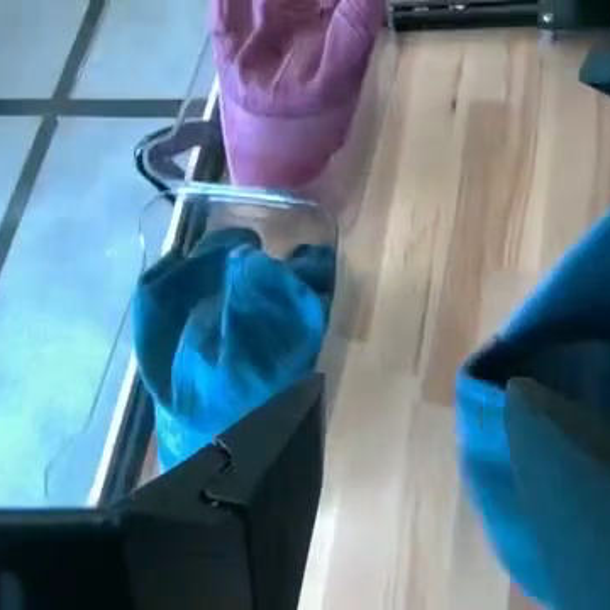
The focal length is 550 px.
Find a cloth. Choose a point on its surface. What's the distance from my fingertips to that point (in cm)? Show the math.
Where the fingertips would meet: at (429, 406), depth ≈ 11.0 cm
Cloth: at (229, 304), depth ≈ 37.3 cm
Ahead = object depth - fingertip depth = 37.3 - 11.0 = 26.3 cm
Right of the fingertips ≈ -11.1 cm
Down from the fingertips ≈ -2.3 cm
Distance = √(ahead² + right² + down²) = √(26.3² + (-11.1)² + (-2.3)²) = 28.6 cm
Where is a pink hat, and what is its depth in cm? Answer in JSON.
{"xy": [293, 44], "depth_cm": 49.4}
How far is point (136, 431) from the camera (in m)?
0.485
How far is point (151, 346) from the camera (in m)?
0.406
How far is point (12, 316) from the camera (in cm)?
163.7
